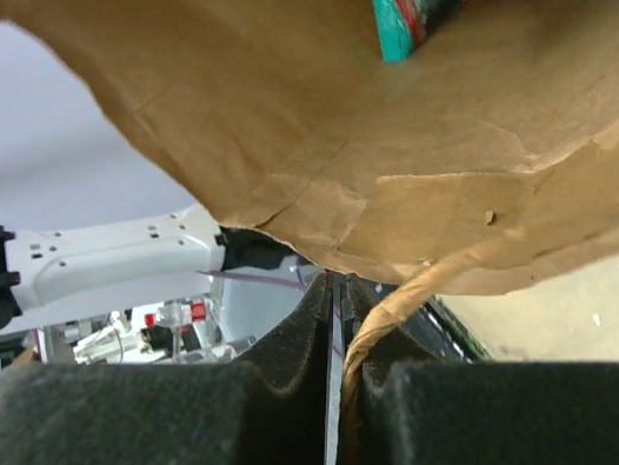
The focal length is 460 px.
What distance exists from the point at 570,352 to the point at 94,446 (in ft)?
1.189

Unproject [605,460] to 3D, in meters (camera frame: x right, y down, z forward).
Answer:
(0.020, 0.015, 0.029)

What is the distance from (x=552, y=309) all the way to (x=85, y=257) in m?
0.419

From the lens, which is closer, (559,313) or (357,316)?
(357,316)

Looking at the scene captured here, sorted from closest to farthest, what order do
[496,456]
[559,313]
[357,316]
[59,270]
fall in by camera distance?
1. [496,456]
2. [357,316]
3. [559,313]
4. [59,270]

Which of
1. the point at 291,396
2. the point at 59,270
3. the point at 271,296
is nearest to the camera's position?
the point at 291,396

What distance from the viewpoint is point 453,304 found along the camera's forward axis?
1.385ft

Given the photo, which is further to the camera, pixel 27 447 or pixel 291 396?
pixel 291 396

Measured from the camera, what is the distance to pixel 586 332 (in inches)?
12.17

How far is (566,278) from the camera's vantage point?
1.041 ft

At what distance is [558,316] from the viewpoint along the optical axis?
0.327 meters

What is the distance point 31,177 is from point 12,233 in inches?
10.73

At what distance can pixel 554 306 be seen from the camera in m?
0.329

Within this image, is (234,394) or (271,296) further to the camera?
(271,296)

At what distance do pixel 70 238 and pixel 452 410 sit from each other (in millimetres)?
495

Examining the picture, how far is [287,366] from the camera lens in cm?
7.6

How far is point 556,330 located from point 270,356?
317 millimetres

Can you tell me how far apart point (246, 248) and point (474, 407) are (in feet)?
1.681

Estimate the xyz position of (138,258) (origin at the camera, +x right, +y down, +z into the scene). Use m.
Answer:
(-0.175, 0.027, 0.486)

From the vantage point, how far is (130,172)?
756 mm

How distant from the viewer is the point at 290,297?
0.728m

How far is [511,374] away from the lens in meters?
0.033

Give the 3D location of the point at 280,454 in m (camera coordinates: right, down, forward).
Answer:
(-0.004, 0.029, 0.060)
